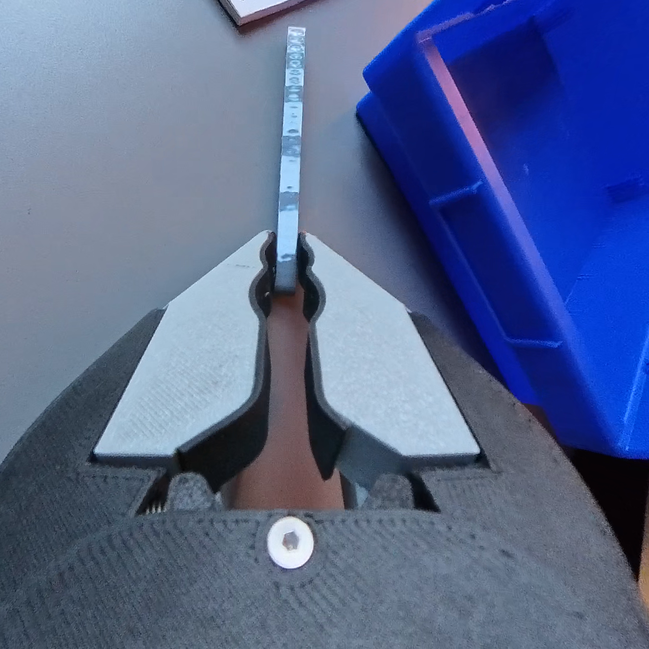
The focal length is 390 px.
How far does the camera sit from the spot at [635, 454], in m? 0.194
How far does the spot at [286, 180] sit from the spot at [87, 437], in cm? 11.4
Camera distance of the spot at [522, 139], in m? 0.281
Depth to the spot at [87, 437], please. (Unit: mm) 66
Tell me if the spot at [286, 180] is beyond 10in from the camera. nope
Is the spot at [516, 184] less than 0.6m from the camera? yep
